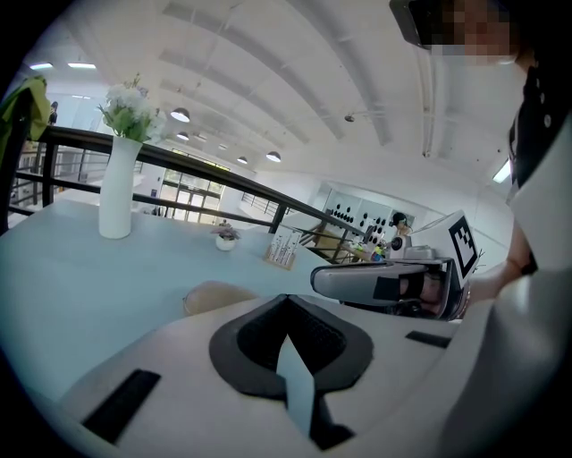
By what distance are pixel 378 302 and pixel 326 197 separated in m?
5.508

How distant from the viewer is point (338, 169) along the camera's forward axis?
394.4cm

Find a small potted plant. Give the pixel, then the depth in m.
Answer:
(225, 237), 0.386 m

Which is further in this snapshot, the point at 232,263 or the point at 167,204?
the point at 167,204

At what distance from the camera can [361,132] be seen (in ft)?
9.790

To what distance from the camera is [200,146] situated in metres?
4.632

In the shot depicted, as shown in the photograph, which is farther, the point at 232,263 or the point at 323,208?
the point at 323,208

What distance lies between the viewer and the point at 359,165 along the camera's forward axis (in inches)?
138.08

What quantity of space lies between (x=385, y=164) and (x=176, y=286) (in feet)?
14.711

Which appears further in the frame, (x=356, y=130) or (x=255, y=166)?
(x=255, y=166)

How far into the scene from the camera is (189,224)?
1.534 ft

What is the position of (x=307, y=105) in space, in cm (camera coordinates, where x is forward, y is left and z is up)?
(278.0, -53.3, 322.1)

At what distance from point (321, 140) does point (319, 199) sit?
2159mm

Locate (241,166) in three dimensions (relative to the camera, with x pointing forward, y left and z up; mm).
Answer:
(5924, 2137, 2920)

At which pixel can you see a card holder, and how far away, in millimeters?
(281, 251), 467 millimeters

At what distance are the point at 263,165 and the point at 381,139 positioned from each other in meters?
4.754

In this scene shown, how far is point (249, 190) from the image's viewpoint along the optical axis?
749mm

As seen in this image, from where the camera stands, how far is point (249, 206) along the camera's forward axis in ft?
19.427

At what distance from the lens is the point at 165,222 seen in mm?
397
